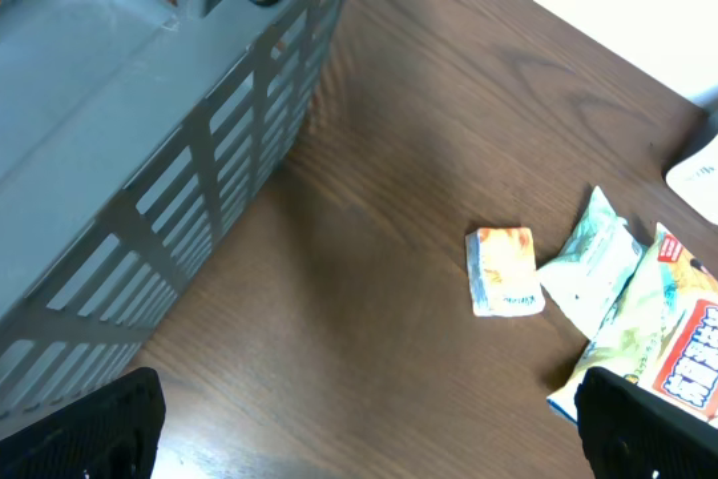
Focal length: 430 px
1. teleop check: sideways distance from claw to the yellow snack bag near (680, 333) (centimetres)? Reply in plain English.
The lateral move that lines the hand up with the yellow snack bag near (680, 333) is 26.1cm to the right.
